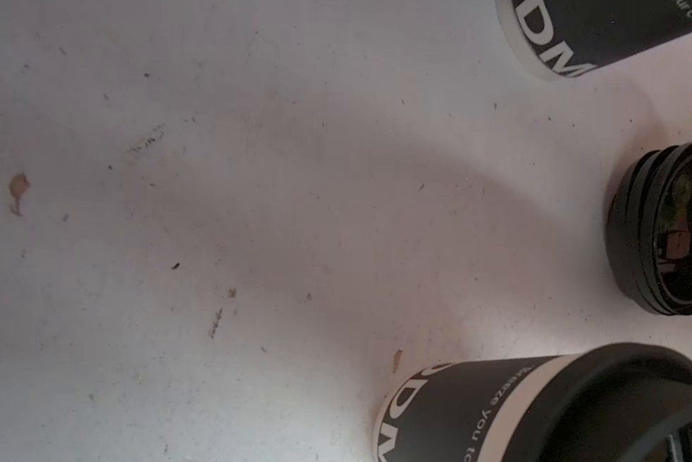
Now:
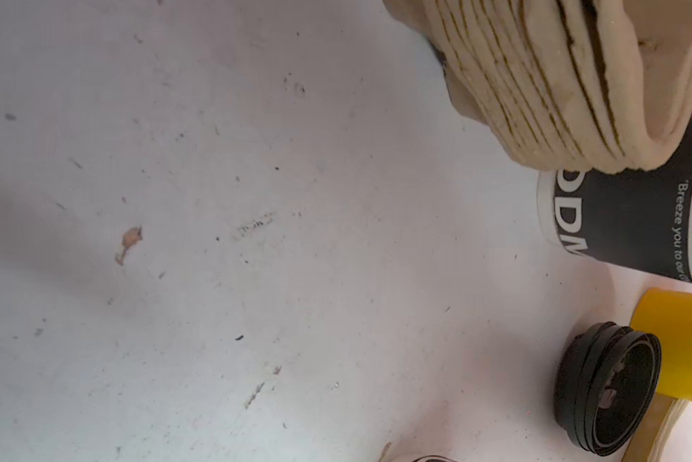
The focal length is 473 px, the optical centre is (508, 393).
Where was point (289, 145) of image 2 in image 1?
[151, 45]
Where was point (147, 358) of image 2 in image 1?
[84, 303]
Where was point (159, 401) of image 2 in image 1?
[114, 344]
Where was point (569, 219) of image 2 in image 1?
[538, 27]
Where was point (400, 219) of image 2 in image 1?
[321, 96]
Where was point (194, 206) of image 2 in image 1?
[70, 138]
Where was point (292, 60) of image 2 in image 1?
out of view
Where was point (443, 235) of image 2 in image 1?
[385, 102]
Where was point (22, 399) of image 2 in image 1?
out of view
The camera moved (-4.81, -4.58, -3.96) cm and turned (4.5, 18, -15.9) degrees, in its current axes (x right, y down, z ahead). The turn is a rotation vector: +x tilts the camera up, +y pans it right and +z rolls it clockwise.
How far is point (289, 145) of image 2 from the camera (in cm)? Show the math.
Match in image 1: (151, 45)
Lens distortion: small, but non-square pixels can throw off triangulation
Depth by eye ≈ 15.8 cm
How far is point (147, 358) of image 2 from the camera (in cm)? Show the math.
Match in image 1: (84, 303)
Lens distortion: small
Corrected for the turn = (84, 303) rotated by (-4.5, -18, 15.9) degrees = (-218, 125)
Shift in x = -218 - 147 = -365 px
Pixels from centre = -218 - 508 = -726 px
Depth = (focal length * move right - pixels from centre * move ahead) / shift = (473 * (-4.81) - (-726) * (-3.96)) / (-365) = (-2275.13 - 2874.96) / (-365) = -5150.09 / (-365) = 14.1 cm
